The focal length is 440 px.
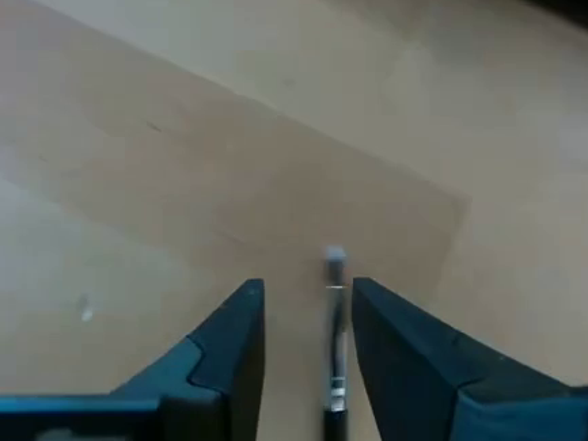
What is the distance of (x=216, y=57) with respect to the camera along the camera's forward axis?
0.374ft

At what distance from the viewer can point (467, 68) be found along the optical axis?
0.389 ft

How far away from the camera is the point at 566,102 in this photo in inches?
4.74

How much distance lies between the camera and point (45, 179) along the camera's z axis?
0.111m

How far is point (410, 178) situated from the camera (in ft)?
0.386

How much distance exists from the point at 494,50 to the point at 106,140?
0.104 meters

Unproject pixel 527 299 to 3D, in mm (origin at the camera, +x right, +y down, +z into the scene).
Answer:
(62, 21, 120)

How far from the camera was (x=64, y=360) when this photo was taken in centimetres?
11.2

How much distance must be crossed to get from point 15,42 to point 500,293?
0.142 m

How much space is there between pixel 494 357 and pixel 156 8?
0.110 metres

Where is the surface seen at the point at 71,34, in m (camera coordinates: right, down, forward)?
(-0.057, -0.048, 0.111)

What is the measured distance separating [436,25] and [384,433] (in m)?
0.100

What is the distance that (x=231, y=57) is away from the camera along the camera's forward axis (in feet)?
0.375

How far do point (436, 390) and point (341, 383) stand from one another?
0.181 feet

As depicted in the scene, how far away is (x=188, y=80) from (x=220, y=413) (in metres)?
0.087

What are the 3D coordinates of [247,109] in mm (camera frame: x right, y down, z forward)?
(-12, -29, 115)

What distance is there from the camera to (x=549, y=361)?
0.396 ft

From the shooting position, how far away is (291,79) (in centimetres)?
11.5
